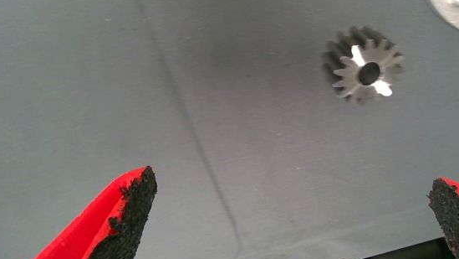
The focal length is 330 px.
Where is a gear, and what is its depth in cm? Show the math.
Position in the image: (363, 64)
Edges: (328, 51), (395, 80)
Span in the image = √((395 - 328)² + (80 - 51)²) = 73 px
True span ≈ 4.3 cm
Distance = focal length · true span / span in the image = 330 · 4.3 / 73 = 19.4 cm
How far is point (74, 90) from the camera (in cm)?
18.8
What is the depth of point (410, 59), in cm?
21.2
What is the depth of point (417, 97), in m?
0.229
